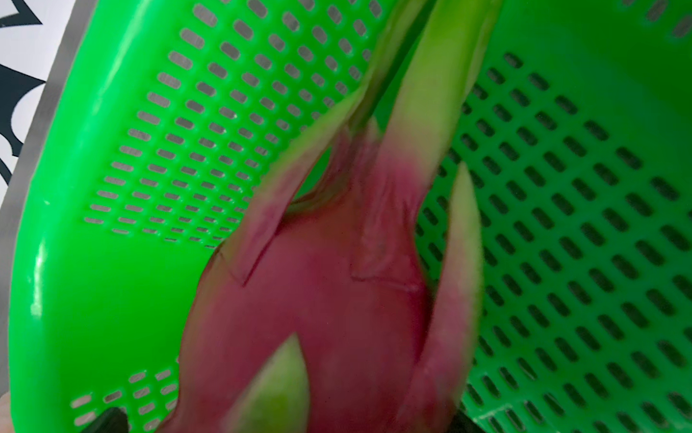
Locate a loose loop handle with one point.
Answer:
There isn't a loose loop handle in this view.
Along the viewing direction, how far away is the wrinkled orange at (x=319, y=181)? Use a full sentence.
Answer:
I can't see the wrinkled orange here.
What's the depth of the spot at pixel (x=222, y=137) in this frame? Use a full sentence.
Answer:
Along the camera's viewing axis, the spot at pixel (x=222, y=137) is 5 inches out.
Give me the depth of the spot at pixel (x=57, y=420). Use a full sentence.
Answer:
Relative to the camera, the spot at pixel (x=57, y=420) sits at a depth of 4 inches.
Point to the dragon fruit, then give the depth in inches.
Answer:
(x=317, y=327), 3 inches
